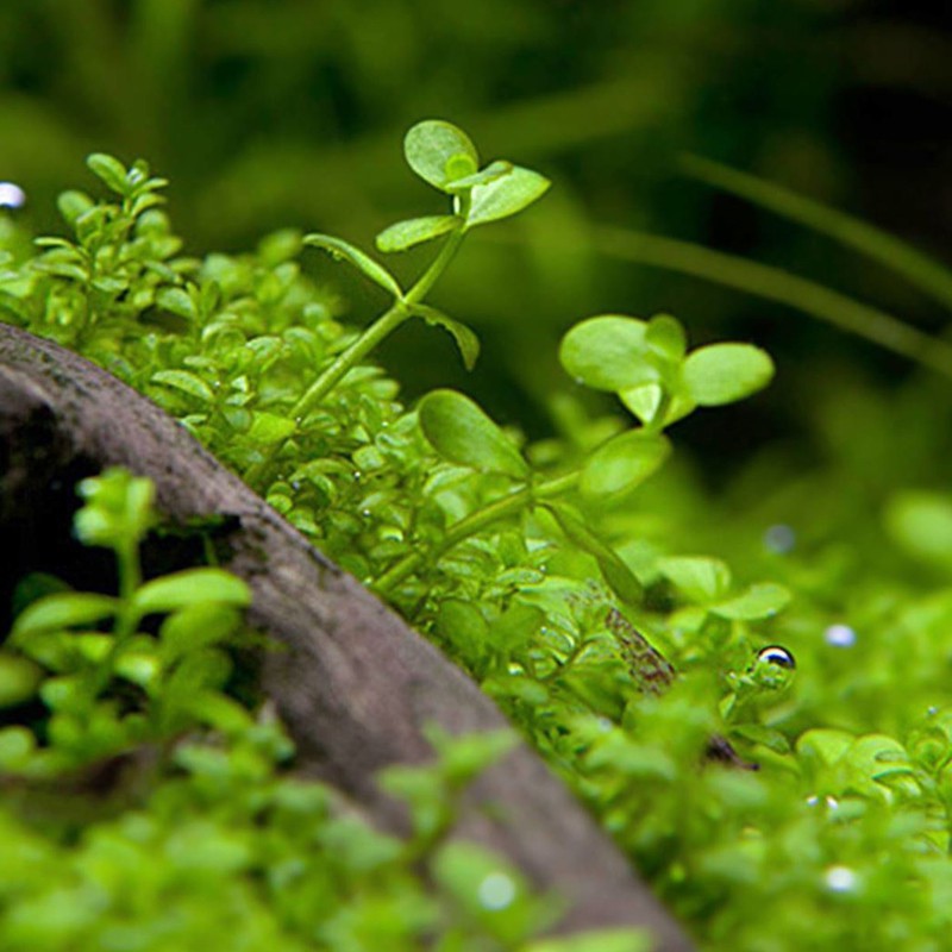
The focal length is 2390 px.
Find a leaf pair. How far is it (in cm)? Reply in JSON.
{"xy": [659, 367], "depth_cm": 16.8}
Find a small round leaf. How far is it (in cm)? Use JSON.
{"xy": [468, 434], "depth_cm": 17.0}
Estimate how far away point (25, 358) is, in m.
0.170
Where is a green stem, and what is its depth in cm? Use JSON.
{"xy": [359, 350], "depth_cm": 18.2}
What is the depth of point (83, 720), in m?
0.152
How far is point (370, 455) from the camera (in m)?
0.185
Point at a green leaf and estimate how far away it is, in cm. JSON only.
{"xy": [190, 590], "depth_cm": 14.7}
